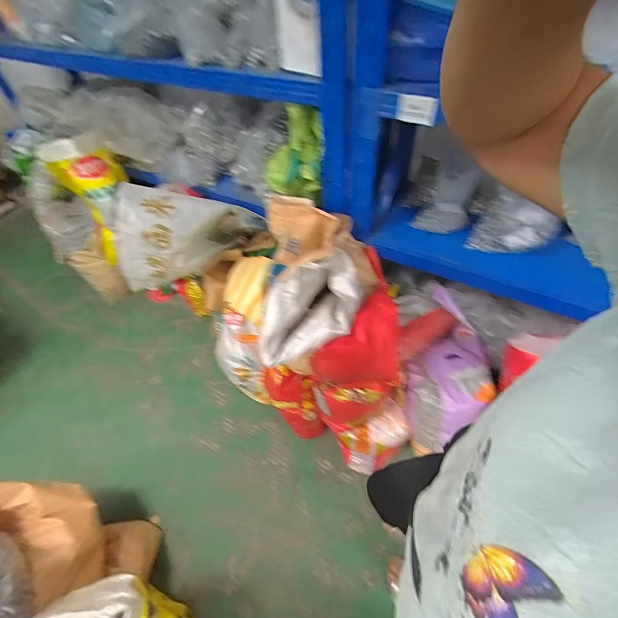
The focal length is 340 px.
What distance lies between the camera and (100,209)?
160.4cm

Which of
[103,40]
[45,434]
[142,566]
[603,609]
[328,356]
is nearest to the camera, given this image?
[603,609]

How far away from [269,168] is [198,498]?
1.277 metres

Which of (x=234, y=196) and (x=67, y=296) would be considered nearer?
(x=234, y=196)

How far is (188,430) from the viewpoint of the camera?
1.364 metres

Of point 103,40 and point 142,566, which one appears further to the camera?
point 103,40

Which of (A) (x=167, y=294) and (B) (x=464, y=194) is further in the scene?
(A) (x=167, y=294)

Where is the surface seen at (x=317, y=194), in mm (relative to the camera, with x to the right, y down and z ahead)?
(30, -401, 1182)

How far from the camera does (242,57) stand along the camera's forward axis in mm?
1070

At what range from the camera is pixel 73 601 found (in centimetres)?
72.6

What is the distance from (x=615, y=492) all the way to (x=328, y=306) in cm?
73.0

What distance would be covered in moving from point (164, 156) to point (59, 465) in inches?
55.49

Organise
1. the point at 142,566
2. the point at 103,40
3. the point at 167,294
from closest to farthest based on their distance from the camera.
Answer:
1. the point at 142,566
2. the point at 103,40
3. the point at 167,294

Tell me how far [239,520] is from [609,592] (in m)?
1.239

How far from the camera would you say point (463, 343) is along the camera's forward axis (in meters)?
1.210

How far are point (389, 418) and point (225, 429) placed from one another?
25.21 inches

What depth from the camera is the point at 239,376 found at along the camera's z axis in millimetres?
1379

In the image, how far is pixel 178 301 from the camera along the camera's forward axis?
6.158 ft

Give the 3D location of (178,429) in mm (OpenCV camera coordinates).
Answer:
(-530, 489, 1366)

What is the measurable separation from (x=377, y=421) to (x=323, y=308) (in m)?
0.529

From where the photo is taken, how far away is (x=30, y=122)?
6.908 ft

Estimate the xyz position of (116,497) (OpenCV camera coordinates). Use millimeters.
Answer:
(-717, 702, 1249)

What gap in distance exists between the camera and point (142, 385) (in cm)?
157.5
